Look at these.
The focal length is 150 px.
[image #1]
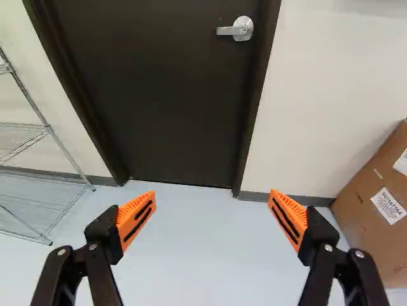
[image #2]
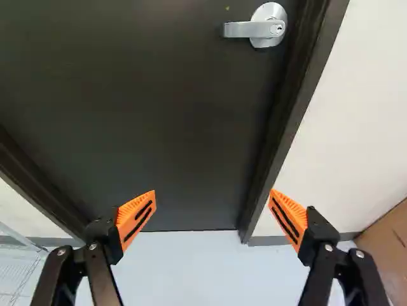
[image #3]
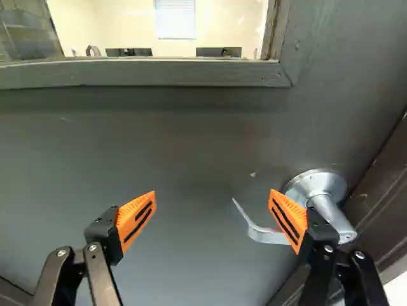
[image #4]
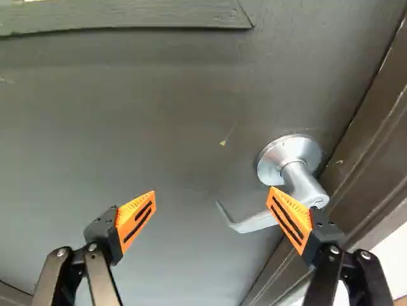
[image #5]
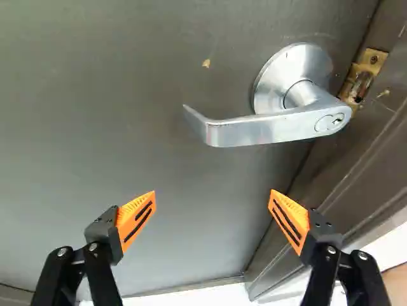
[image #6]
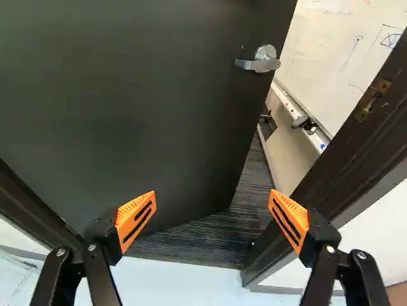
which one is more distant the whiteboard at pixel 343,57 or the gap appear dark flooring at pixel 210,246 the gap appear dark flooring
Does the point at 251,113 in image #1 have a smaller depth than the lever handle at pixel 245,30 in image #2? no
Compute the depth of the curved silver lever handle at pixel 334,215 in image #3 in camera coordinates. 17.9 centimeters
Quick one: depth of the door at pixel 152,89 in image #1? 80.0 centimeters
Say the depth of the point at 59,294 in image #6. 7.9 centimeters
